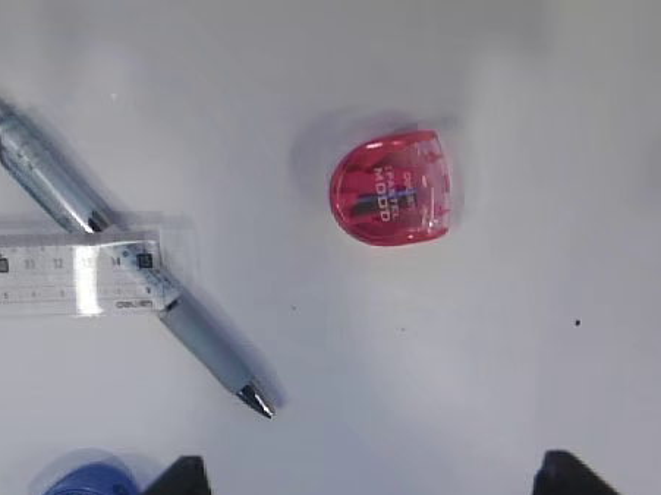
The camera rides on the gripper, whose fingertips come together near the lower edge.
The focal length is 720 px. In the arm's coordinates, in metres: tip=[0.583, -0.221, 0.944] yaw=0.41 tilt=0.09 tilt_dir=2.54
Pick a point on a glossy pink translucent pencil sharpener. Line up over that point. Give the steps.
Glossy pink translucent pencil sharpener: pixel (389, 194)
Spot straight below the gripper: (379, 254)
Gap right in the picture: about 0.003 m
Gap up in the picture: about 0.025 m
Picture right, in the arm's axes = (cos(yaw), sin(yaw)) = (cos(0.41), sin(0.41)) = (0.917, 0.399)
Picture up, in the arm's axes = (-sin(yaw), cos(yaw)) = (-0.399, 0.917)
Move = gap right * picture right + gap up * picture up = 0.003 * (0.917, 0.399) + 0.025 * (-0.399, 0.917) = (-0.007, 0.024) m
Goal = tip + move = (0.583, -0.221) + (-0.007, 0.024) = (0.576, -0.197) m
Distance to move = sqrt((-0.007)^2 + 0.024^2) = 0.025 m
Lined up to begin with (within 0.02 m)? 0.025 >= 0.02, so no
